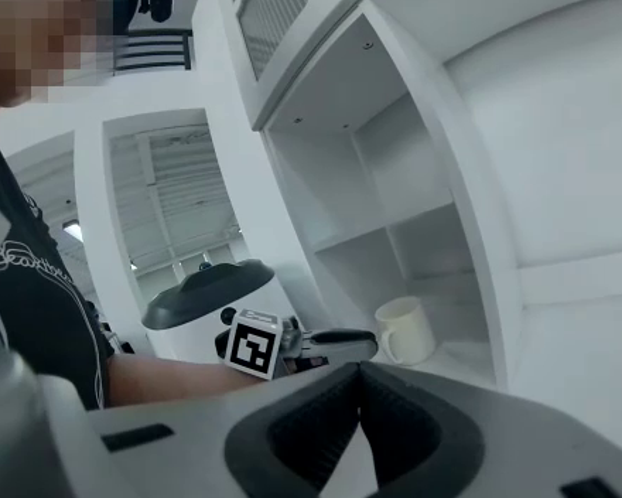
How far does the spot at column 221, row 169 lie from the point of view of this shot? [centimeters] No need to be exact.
150 centimeters

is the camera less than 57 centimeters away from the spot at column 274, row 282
No

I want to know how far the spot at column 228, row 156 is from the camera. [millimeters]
1320 millimeters

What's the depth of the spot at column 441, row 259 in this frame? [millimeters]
430 millimeters

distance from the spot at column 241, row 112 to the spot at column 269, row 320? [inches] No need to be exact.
45 inches

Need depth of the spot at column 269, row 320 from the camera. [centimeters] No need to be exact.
28 centimeters

